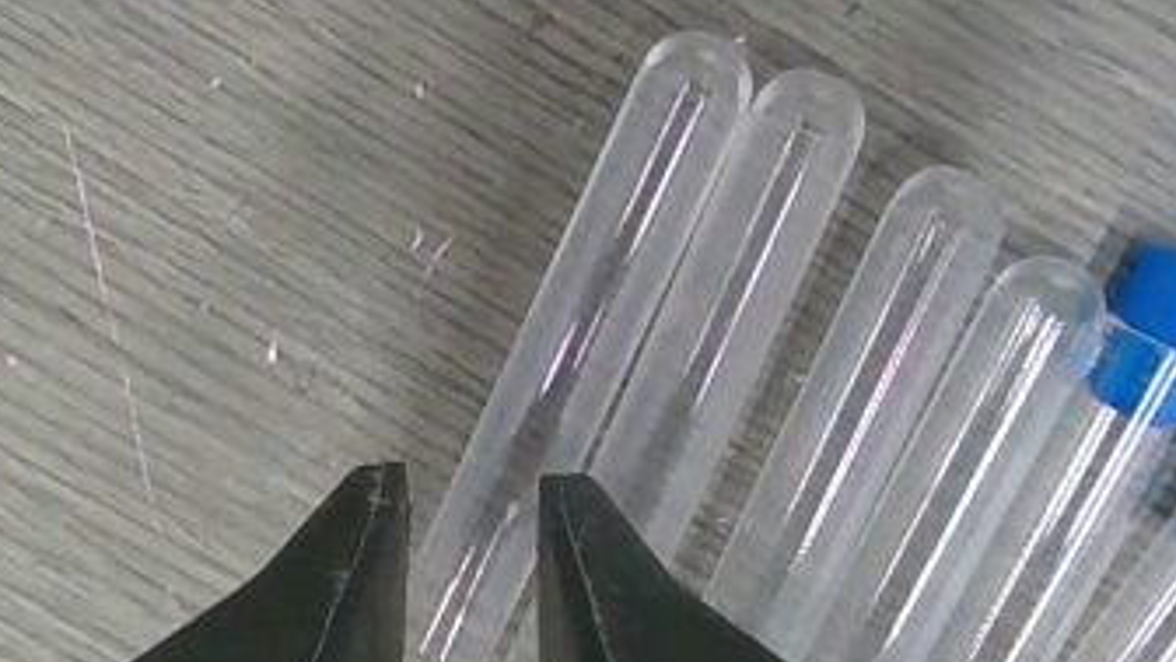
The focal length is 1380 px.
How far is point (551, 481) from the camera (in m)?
0.141
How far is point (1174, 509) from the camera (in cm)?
15.3
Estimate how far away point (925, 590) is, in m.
0.160
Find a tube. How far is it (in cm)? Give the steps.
Position in the image: (659, 162)
Edge pixels: (434, 655), (715, 40)
Size in the image = sqrt((715 - 434)^2 + (655 - 40)^2) = 676 px
True size ≈ 8.1 cm
Depth = focal length * true size / size in the image = 1380 * 8.1 / 676 = 16.5 cm
